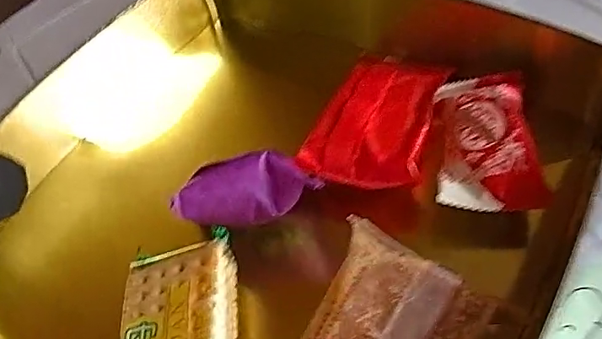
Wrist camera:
Q: If the purple packet at pixel x=246, y=190 were in the middle of the frame, which direction, left or right, would the camera turn to put the red candy at pixel x=368, y=137 there instead?
A: right
Q: If I tell a helper to swap the red candy at pixel x=368, y=137 with the purple packet at pixel x=246, y=190, in which direction would they carry the purple packet at pixel x=246, y=190 across the image, left or right?
A: right
